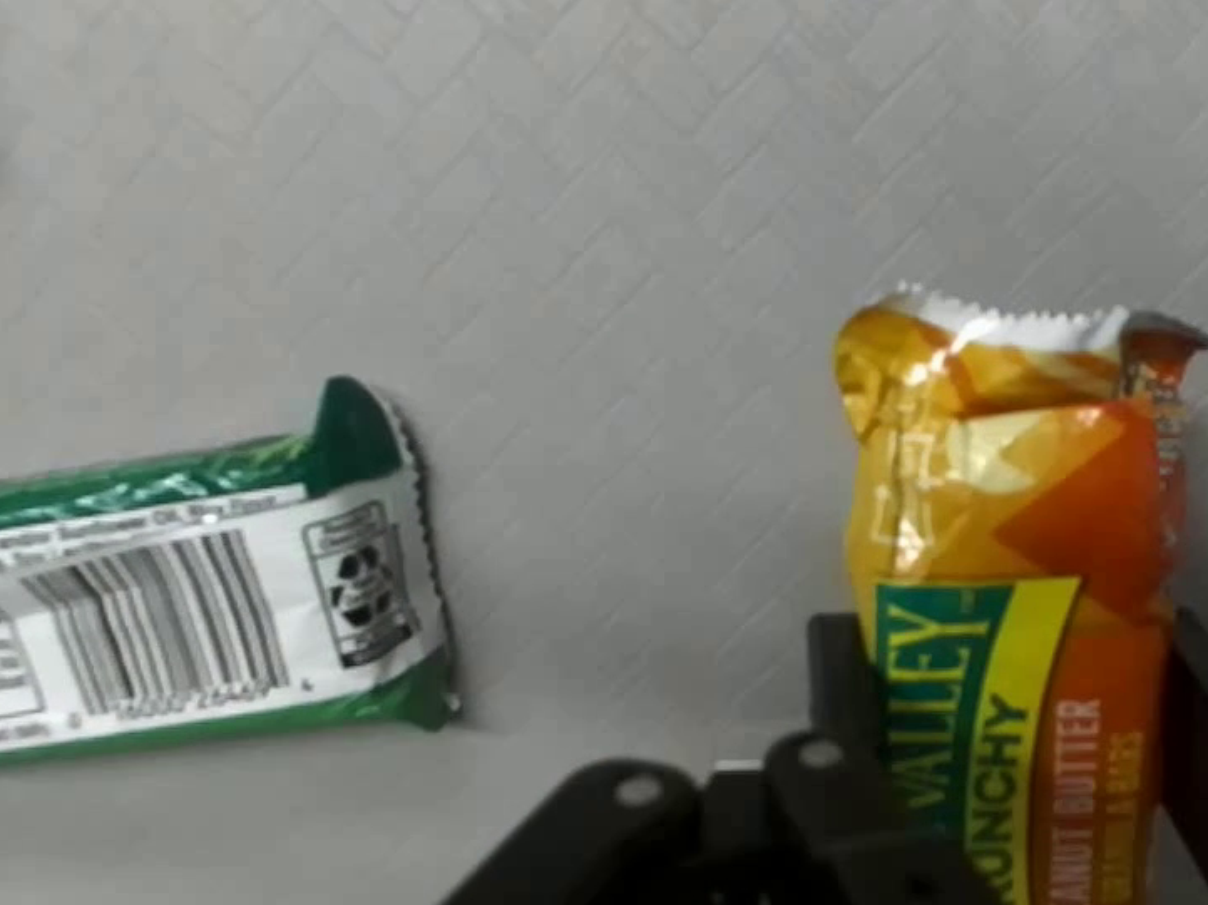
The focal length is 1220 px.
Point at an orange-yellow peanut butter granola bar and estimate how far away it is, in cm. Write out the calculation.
Position in the image: (999, 490)
Edges: (854, 596), (1169, 642)
Apparent size = sqrt((1169 - 854)^2 + (642 - 596)^2) = 318 px
True size ≈ 3.8 cm
Depth = focal length * true size / apparent size = 1220 * 3.8 / 318 = 14.6 cm
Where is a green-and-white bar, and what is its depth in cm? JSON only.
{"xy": [102, 614], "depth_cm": 17.7}
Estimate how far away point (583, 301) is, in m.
0.187
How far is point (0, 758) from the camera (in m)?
0.185
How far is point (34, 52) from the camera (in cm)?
17.9
